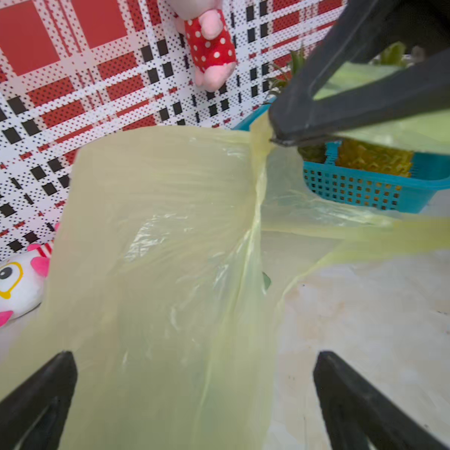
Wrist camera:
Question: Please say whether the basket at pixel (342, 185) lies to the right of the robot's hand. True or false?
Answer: True.

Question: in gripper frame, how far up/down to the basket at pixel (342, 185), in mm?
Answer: Down 31mm.

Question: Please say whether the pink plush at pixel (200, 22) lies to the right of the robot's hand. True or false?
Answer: True.

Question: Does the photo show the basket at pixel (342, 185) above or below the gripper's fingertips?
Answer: Above.

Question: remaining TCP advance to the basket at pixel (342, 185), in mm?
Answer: Around 286mm.

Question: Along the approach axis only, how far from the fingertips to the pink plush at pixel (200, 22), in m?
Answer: Around 0.383m.

